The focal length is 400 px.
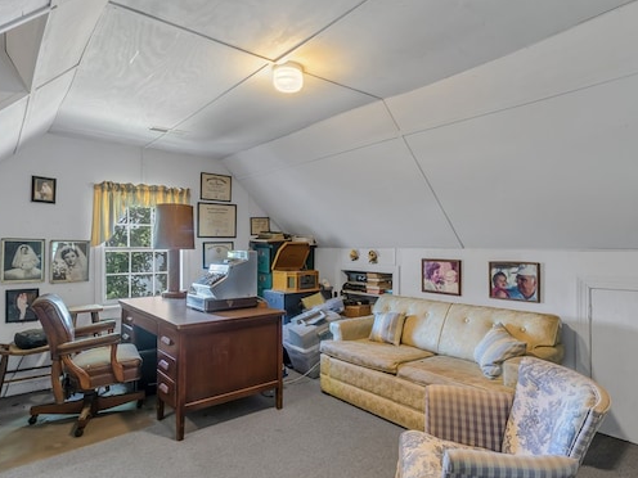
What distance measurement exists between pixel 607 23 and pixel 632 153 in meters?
0.85

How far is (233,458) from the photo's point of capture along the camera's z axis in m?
2.51

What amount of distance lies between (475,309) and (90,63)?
3360 mm

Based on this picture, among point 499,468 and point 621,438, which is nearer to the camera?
point 499,468

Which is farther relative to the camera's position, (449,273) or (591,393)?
(449,273)

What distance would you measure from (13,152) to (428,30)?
3.49 metres

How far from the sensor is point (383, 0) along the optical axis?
1735mm

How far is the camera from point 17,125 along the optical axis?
7.88ft

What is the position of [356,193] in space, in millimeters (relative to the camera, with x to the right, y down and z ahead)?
(376, -454, 4022)

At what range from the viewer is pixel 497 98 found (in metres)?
2.47

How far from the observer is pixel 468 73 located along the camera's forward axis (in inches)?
94.6

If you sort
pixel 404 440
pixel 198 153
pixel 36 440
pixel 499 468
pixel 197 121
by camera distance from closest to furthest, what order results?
pixel 499 468 < pixel 404 440 < pixel 36 440 < pixel 197 121 < pixel 198 153

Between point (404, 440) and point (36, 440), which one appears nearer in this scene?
point (404, 440)

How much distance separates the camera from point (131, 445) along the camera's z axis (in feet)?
8.72

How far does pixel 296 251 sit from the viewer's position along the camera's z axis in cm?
509

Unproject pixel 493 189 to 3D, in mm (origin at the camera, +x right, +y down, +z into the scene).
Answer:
(1322, -374, 3081)

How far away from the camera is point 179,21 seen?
6.18ft

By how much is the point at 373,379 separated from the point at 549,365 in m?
1.54

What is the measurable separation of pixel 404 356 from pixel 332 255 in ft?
6.85

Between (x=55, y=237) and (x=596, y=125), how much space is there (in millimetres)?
4449

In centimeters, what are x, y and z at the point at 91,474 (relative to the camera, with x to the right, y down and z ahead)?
(-135, 140, 231)

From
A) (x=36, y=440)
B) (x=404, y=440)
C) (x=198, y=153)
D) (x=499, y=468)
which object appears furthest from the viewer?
(x=198, y=153)

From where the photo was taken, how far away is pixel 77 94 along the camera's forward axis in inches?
110
